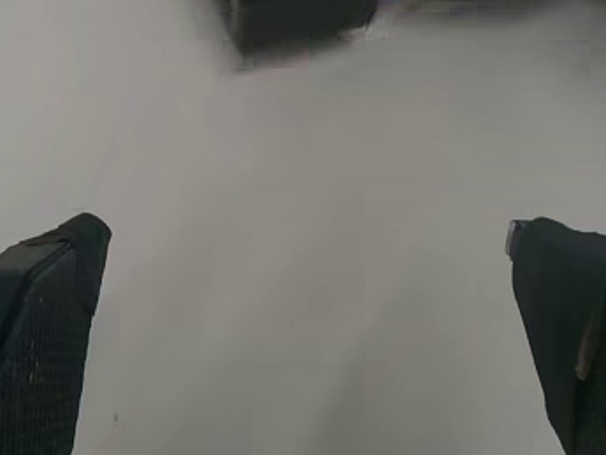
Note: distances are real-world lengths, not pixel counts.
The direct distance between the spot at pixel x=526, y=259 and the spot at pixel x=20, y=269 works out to 7 centimetres.
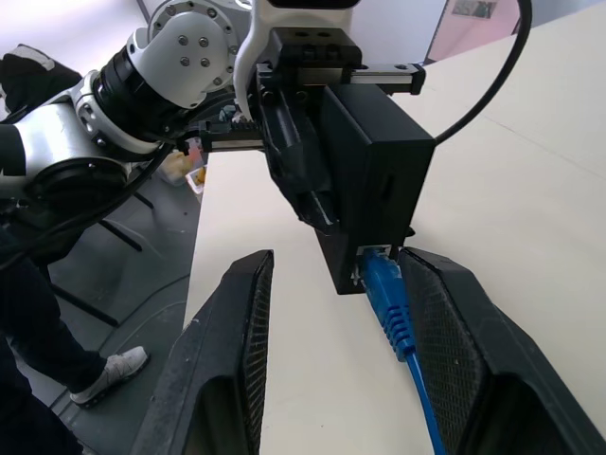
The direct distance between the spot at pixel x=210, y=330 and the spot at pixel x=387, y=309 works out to 6 centimetres.
